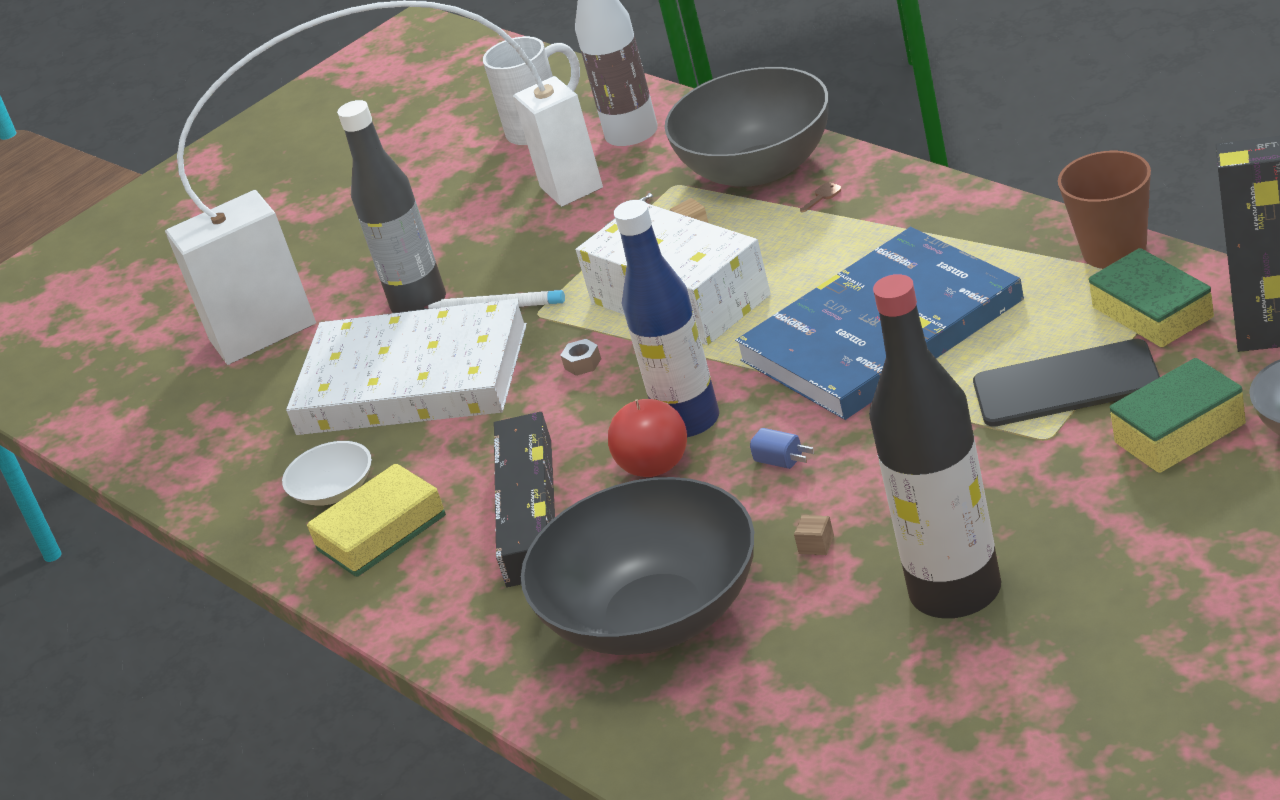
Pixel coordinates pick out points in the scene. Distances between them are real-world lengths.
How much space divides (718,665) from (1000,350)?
1.462 feet

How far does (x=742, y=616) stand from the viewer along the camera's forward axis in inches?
80.40

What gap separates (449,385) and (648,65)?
2445 mm

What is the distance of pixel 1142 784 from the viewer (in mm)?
1796

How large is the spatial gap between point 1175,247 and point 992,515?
15.78 inches

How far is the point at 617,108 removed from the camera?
267.6 cm

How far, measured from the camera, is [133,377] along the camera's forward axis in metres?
2.555

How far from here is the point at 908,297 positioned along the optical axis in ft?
6.006

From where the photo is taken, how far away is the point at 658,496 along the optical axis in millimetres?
2119

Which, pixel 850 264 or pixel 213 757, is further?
pixel 213 757

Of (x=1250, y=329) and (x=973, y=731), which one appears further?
(x=1250, y=329)

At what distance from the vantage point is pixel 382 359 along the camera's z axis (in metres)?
2.417

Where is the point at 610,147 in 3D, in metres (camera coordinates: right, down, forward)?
(-0.032, -0.277, 2.709)

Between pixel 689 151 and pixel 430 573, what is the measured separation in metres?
0.581

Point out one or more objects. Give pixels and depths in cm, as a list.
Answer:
- phone (1064, 382): 217.6 cm
- cup (1107, 204): 225.3 cm

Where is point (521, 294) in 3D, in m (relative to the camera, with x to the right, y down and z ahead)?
(-0.119, -0.106, 2.483)

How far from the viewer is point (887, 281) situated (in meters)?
1.845

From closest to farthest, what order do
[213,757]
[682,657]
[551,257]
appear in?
[682,657], [551,257], [213,757]
